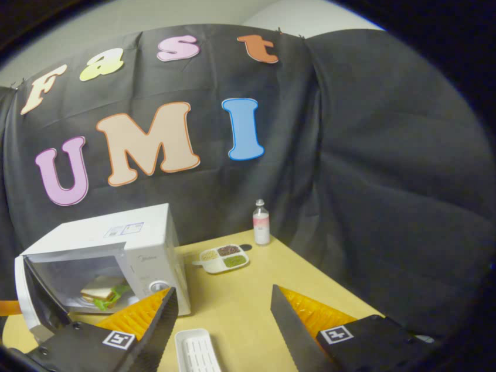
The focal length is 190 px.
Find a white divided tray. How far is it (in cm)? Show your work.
Pixel: (213, 265)
Edge pixels: (198, 265), (245, 252)
Size in the image = √((245 - 198)² + (265 - 252)²) = 49 px
Physical size ≈ 16.3 cm
Distance = focal length × physical size / size in the image = 190 × 16.3 / 49 = 63.2 cm
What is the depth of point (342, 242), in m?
0.743
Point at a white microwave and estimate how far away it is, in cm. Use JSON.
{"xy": [117, 245], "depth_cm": 30.0}
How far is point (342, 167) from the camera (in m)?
0.660
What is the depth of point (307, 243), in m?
0.882
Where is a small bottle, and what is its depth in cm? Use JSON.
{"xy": [260, 215], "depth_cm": 62.7}
